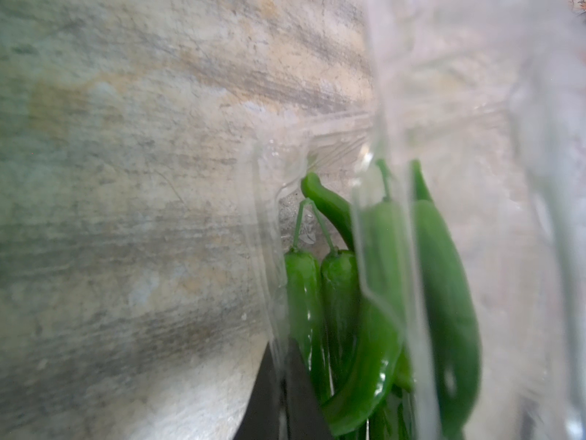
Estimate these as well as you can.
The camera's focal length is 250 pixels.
Between pixel 32,216 and pixel 318,35, which is at greater depth?
1: pixel 32,216 2: pixel 318,35
2
Between pixel 300,31 and pixel 134,124, which is at greater depth?
1: pixel 300,31 2: pixel 134,124
1
Between pixel 196,166 and pixel 8,160, which is at greater depth?
1: pixel 196,166 2: pixel 8,160
1
